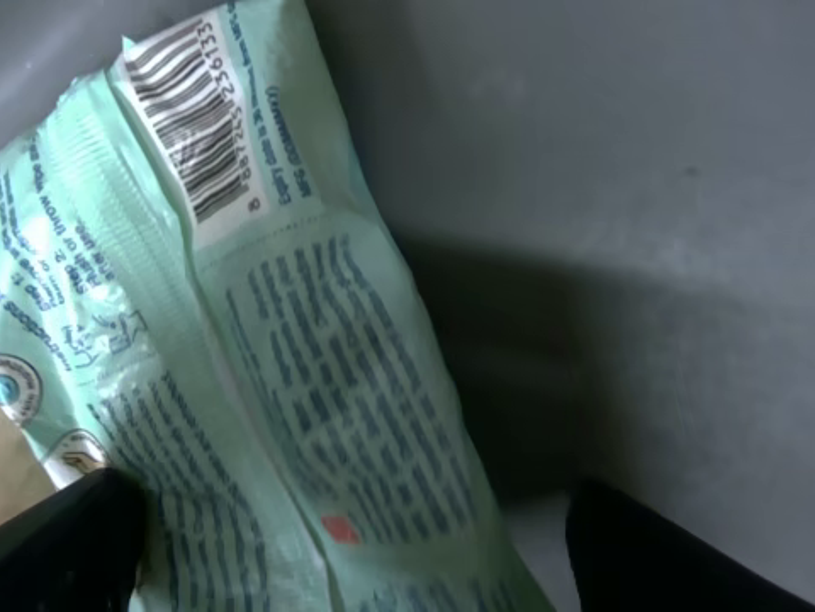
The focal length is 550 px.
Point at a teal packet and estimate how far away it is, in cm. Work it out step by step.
Pixel: (157, 272)
Endpoints: (35, 451), (417, 294)
Size in pixels = √((417 − 35)² + (451 − 294)²) = 413 px
Physical size ≈ 6.3 cm
Distance = focal length × physical size ÷ size in pixels = 550 × 6.3 ÷ 413 = 8.4 cm
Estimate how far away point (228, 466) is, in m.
0.079
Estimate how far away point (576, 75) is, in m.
0.086
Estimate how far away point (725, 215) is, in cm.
8.7
